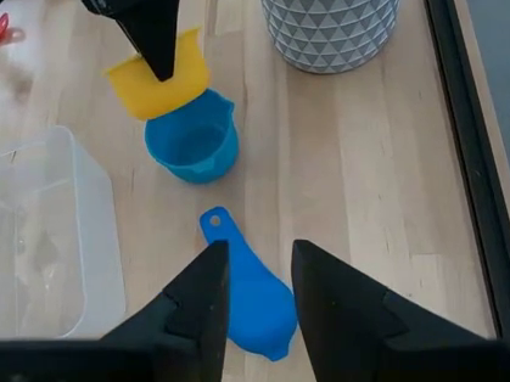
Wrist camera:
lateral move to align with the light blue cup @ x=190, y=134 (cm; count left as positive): +4.4
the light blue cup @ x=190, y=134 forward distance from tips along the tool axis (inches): 11.9
